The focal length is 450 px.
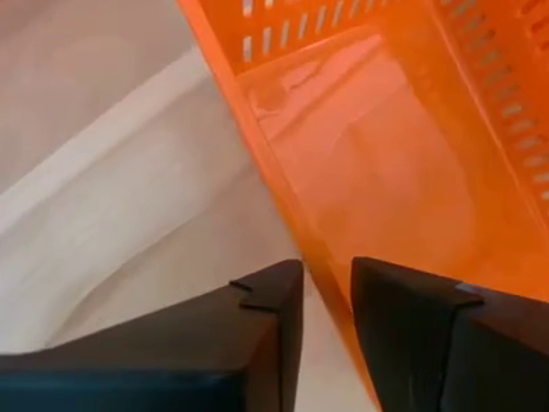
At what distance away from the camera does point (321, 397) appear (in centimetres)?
16.0

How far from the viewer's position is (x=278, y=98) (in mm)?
163

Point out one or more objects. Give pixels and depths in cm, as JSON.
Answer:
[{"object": "wall", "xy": [291, 215], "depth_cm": 9.8}]

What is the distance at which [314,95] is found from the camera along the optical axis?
0.543 feet

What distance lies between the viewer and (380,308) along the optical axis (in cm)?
8.1

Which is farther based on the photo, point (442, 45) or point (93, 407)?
point (442, 45)

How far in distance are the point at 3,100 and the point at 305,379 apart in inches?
5.44

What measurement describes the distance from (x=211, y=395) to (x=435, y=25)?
18.0 centimetres

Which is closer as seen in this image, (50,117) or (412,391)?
(412,391)

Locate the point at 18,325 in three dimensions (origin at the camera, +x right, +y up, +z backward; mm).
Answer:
(-79, -37, -139)

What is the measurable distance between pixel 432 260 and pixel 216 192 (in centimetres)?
8.6

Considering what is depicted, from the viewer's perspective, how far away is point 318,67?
0.167 m

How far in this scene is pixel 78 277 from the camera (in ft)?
0.476

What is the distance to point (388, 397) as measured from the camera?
0.262ft

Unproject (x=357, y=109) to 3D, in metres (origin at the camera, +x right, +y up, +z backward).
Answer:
(0.031, 0.036, -0.168)

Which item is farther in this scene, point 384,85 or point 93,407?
point 384,85

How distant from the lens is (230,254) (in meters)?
0.159

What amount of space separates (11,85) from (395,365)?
14.5 centimetres
